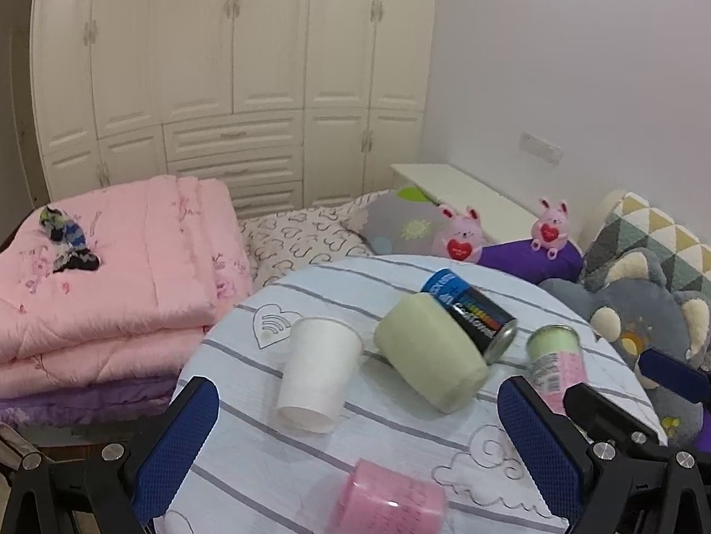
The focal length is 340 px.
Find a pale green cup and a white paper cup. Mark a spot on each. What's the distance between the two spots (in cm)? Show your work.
Pale green cup: at (431, 352), depth ≈ 29.6 cm
White paper cup: at (317, 373), depth ≈ 26.9 cm
Gap across the image ≈ 10.0 cm
Depth gap = 29.6 - 26.9 = 2.7 cm
Total distance = √(gap across the image² + depth gap²) = √(10.0² + 2.7²) = 10.4 cm
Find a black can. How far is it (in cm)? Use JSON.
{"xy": [472, 313], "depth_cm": 34.3}
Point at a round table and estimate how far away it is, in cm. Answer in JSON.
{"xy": [265, 469], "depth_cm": 24.4}
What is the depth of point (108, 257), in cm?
73.8
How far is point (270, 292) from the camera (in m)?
0.431
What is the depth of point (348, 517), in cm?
17.4
